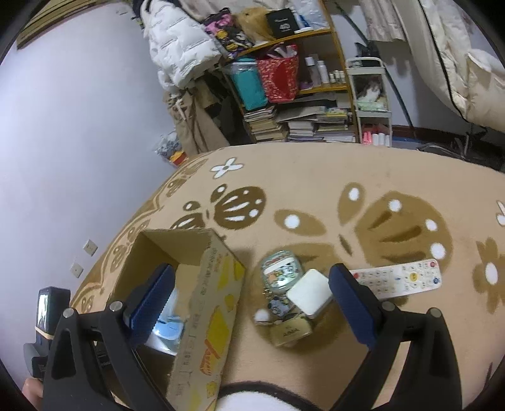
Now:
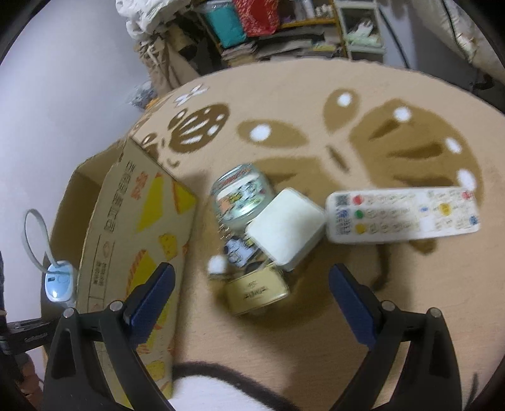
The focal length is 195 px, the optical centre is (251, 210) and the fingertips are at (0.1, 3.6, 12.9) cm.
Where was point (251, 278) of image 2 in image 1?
[287, 324]
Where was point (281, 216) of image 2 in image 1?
[309, 285]
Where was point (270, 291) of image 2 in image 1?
[300, 331]
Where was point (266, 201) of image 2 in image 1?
[299, 277]
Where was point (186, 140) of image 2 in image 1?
[230, 217]
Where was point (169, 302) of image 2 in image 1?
[226, 340]
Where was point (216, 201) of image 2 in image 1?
[264, 274]
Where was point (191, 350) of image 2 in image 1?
[239, 374]
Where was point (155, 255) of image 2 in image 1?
[223, 309]
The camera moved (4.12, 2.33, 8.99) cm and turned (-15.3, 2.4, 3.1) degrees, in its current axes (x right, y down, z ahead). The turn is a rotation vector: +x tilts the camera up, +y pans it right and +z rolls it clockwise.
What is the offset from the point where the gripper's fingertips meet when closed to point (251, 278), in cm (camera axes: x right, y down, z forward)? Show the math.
Match in image 1: (287, 324)
Lens distortion: too large to triangulate
Depth by eye ~ 14.5 cm
Right of the camera ~ 0.0 cm
Down from the camera ~ 5.3 cm
Offset = (right, down, depth) - fingertips = (0.0, 5.3, 14.5) - (0.1, 3.6, 12.9) = (-0.1, 1.7, 1.6) cm
If I closed now, would that point be between the fingertips? no
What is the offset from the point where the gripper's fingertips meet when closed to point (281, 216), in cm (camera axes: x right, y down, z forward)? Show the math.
Match in image 1: (309, 285)
Lens distortion: too large to triangulate
Depth by eye ~ 14.4 cm
Right of the camera = (x - centre x) * depth / focal length = (281 - 251) * 14.4 / 195 = 2.2 cm
Down from the camera = (y - centre y) * depth / focal length = (216 - 210) * 14.4 / 195 = 0.4 cm
Offset = (right, down, depth) - fingertips = (2.2, 0.4, 14.4) - (0.1, 3.6, 12.9) = (2.1, -3.2, 1.5) cm
If I closed now, would that point be between the fingertips? no
